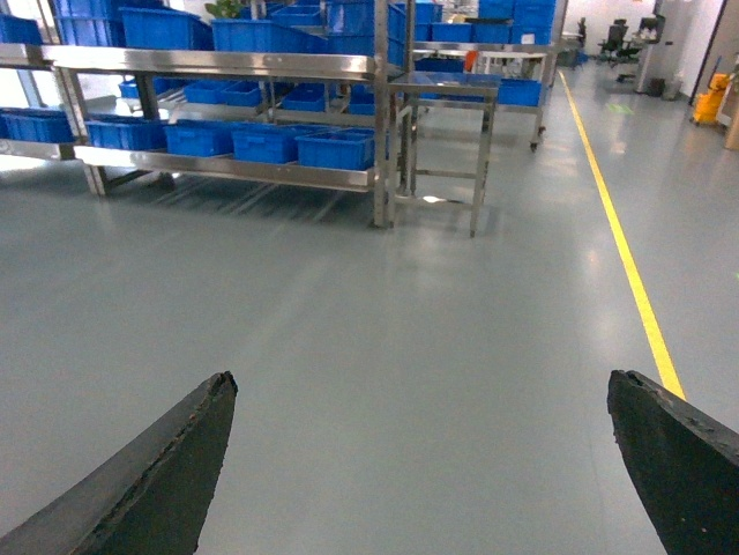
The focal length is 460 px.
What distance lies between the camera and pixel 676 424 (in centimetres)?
8.1

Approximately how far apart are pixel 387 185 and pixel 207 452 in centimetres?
252.3

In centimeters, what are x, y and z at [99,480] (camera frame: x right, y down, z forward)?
(-4.1, 2.9, 6.9)

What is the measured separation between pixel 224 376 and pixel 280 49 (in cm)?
257.2

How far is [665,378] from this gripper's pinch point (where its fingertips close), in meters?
1.781

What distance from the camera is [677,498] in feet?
0.264

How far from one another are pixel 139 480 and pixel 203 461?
0.057ft

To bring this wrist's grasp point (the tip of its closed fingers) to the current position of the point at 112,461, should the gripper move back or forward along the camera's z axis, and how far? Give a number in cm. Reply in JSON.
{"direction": "back", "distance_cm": 3.0}

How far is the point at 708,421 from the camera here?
0.088 meters

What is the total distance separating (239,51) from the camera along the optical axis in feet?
7.355

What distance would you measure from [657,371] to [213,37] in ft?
8.499

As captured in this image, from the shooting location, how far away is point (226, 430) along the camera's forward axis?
9.5cm

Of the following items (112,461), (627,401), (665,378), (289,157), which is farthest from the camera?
(289,157)

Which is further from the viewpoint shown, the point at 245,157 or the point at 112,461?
the point at 245,157

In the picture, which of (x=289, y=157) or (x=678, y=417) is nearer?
(x=678, y=417)

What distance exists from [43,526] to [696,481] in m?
0.098

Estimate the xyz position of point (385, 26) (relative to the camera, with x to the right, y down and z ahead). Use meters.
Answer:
(0.039, -1.205, 2.121)

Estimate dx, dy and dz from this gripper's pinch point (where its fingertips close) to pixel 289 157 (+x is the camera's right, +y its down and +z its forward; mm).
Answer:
(-492, -745, 2466)

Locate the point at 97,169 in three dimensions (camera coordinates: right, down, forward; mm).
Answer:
(-1768, -755, 2932)

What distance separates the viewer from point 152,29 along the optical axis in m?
2.304

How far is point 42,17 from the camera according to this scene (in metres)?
2.544

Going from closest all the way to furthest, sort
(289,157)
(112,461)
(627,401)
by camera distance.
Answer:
(112,461) → (627,401) → (289,157)

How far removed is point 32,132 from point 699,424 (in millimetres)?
3577

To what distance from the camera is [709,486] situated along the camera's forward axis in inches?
2.91

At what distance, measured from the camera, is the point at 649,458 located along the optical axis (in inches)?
3.41

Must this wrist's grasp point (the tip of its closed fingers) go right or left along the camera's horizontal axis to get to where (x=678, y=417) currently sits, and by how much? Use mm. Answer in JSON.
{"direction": "right", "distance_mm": 46}
